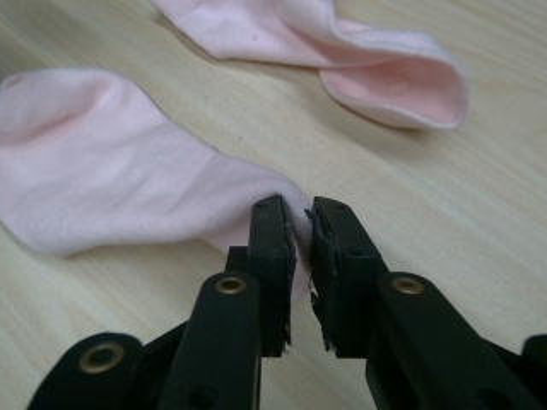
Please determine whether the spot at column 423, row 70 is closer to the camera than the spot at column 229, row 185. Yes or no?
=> No.
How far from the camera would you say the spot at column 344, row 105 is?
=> 6.7in.
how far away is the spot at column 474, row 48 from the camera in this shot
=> 7.1in.
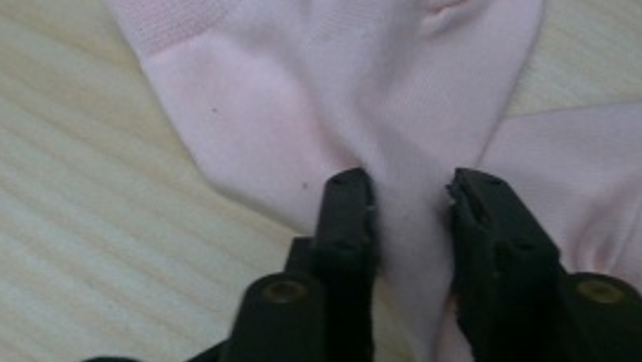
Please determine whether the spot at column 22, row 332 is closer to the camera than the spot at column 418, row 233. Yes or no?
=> No.
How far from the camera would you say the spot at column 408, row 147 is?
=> 3.8in.
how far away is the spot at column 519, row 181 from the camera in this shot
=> 3.8in.
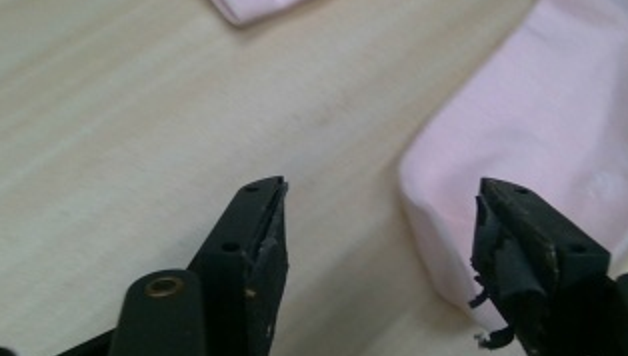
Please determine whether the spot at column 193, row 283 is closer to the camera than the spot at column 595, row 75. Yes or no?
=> Yes.
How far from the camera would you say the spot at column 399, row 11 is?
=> 6.7in.
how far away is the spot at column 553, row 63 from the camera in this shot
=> 6.4in.
